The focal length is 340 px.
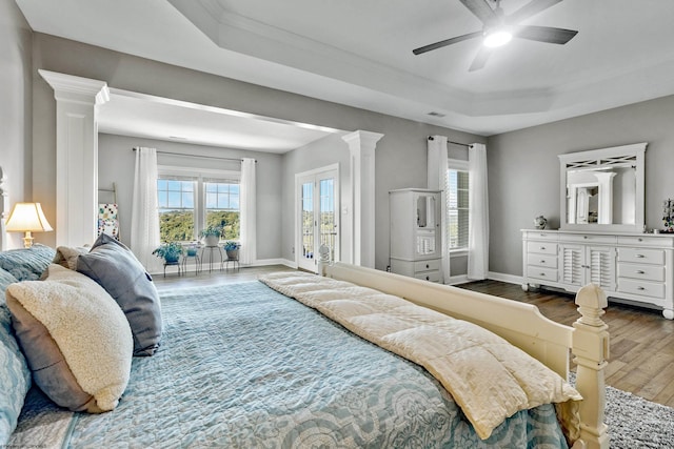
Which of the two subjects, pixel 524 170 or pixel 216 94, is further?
pixel 524 170

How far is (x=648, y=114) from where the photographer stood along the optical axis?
4195mm

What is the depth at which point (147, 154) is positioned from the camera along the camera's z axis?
20.0 feet

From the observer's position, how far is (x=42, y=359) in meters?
0.86

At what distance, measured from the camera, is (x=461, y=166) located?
223 inches

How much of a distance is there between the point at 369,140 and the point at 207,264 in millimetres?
4322

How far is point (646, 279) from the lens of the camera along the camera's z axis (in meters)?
3.89

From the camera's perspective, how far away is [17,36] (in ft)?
7.88

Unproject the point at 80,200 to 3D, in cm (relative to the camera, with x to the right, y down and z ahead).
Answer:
(-217, -21, 285)

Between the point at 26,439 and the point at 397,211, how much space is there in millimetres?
4309

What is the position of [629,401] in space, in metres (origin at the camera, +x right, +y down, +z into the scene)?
(1.77, 1.07, 2.03)

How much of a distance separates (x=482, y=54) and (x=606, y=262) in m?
3.18

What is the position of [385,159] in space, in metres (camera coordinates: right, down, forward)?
(0.70, -0.93, 4.78)

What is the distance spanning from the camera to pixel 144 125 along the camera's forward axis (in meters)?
5.27

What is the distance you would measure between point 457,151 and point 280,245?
4197 mm

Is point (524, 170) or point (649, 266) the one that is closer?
point (649, 266)

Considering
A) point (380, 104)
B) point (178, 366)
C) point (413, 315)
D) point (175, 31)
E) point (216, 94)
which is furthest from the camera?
point (380, 104)

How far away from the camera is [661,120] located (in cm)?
409

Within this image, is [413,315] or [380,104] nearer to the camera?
[413,315]

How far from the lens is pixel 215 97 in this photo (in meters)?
3.43

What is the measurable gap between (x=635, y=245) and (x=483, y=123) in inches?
97.3

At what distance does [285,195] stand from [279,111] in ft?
12.0

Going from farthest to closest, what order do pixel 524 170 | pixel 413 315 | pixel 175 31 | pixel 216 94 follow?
pixel 524 170 → pixel 216 94 → pixel 175 31 → pixel 413 315
